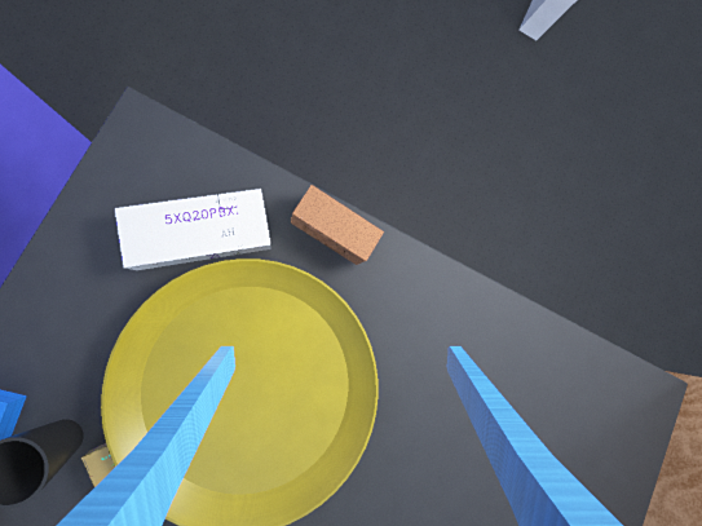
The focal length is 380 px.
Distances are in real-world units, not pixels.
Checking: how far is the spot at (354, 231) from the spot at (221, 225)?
Roughly 0.133m.
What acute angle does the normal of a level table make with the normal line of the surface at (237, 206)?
Roughly 0°.
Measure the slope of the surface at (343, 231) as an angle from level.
Roughly 0°.
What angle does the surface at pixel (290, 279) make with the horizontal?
Roughly 40°.
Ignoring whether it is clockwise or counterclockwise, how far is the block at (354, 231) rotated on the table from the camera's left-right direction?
Roughly 31°.
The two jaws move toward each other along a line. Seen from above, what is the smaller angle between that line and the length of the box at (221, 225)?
Roughly 10°.
